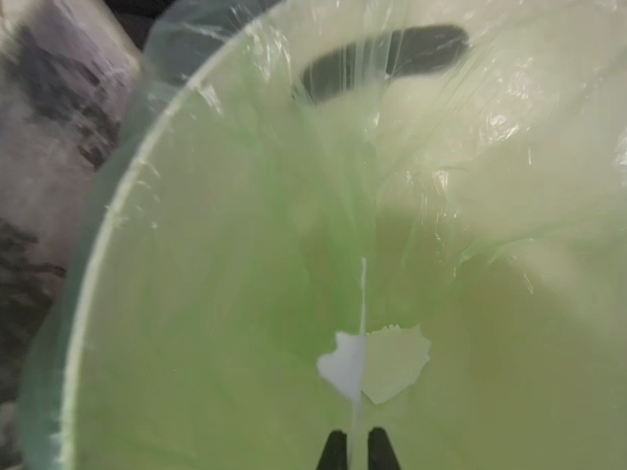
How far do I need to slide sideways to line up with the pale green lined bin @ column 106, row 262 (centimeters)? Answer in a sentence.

The off-center distance of the pale green lined bin @ column 106, row 262 from the gripper centerline is 6.1 centimeters left.

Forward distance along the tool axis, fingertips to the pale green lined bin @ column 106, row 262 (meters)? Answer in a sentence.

The fingertips would come level with the pale green lined bin @ column 106, row 262 after a forward move of 0.011 meters.

